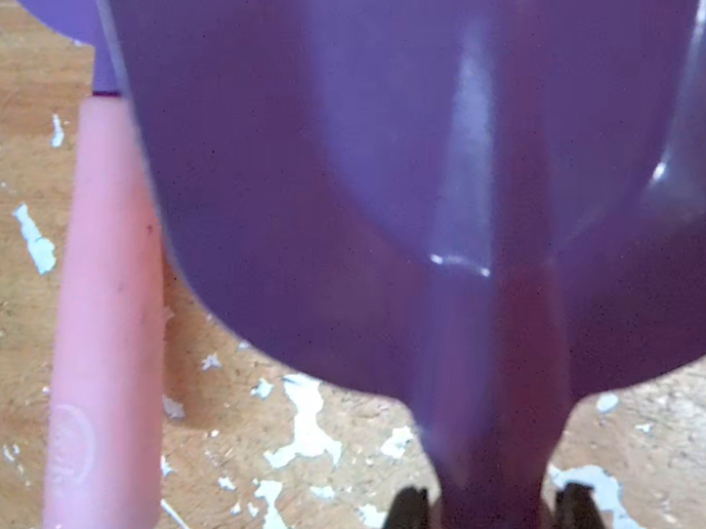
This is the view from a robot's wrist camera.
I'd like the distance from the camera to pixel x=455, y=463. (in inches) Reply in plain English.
Maybe 3.1 inches.

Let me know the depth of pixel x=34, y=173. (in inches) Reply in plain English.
8.3 inches from the camera.

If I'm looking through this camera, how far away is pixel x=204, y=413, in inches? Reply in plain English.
The depth is 8.3 inches.

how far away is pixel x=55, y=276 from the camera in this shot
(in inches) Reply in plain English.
Somewhere near 8.7 inches.

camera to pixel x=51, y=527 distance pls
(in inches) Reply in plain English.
7.2 inches or so.

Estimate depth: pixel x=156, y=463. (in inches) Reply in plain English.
Roughly 7.5 inches.

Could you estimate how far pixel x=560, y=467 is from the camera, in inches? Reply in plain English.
It's 6.4 inches away.

